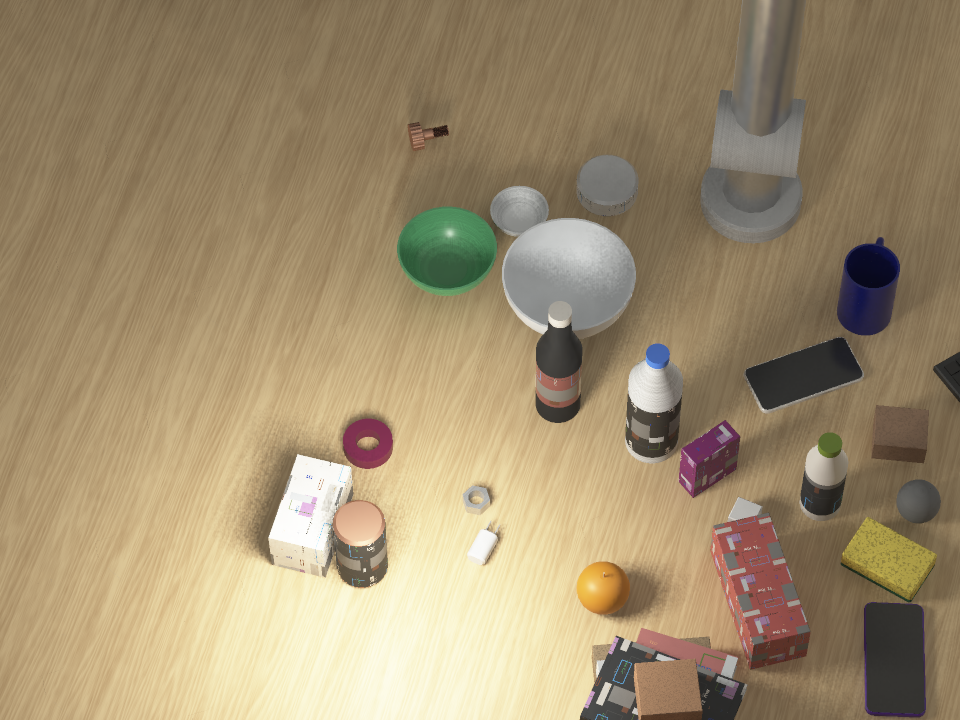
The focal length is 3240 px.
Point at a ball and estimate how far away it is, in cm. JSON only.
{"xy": [918, 501], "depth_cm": 416.4}
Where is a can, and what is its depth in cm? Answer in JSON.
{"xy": [360, 543], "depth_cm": 406.3}
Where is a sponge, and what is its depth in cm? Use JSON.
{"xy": [888, 559], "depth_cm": 414.8}
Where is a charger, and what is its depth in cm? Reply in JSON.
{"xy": [483, 545], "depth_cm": 417.2}
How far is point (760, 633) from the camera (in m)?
4.05
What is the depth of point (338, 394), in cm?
431.6
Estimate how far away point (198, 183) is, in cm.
449.4
